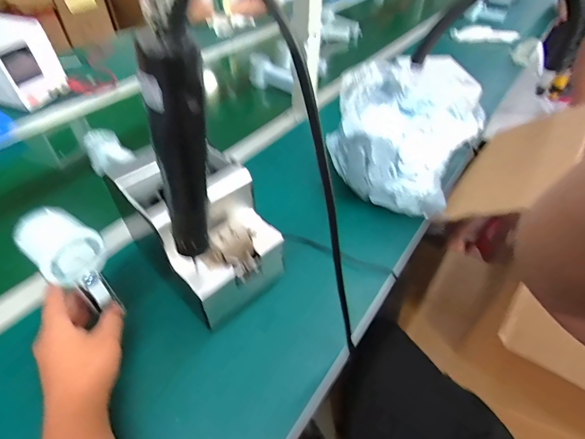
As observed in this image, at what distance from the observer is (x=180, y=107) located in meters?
0.210

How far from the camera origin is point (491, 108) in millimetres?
1181

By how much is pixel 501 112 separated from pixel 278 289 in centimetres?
117.5

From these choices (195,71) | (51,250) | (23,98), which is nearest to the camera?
(195,71)

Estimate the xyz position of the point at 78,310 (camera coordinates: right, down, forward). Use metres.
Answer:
(-0.258, 0.109, 0.398)

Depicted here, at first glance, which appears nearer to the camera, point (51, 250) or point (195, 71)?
point (195, 71)

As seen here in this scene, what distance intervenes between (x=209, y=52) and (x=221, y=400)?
1.386 m

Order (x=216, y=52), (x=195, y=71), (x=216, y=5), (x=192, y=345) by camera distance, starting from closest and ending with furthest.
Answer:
(x=195, y=71) → (x=192, y=345) → (x=216, y=5) → (x=216, y=52)

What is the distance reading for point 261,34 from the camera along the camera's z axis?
140.2cm

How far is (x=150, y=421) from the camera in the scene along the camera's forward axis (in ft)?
1.095

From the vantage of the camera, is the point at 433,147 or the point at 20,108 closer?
the point at 433,147

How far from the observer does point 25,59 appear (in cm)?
77.5

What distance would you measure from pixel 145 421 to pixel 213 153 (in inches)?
11.99

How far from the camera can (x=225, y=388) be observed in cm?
37.9

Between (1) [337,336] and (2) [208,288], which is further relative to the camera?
(1) [337,336]

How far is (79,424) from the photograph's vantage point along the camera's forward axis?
281mm

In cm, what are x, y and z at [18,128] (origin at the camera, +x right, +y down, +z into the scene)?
(-60.9, -20.2, 73.5)

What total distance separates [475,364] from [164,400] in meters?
0.691

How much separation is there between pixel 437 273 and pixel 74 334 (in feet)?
2.498

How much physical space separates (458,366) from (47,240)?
0.814m

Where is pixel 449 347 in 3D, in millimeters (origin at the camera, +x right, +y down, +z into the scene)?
(365, 298, 772)

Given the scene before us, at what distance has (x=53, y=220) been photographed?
1.106 ft

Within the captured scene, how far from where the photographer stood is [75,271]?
1.064 ft
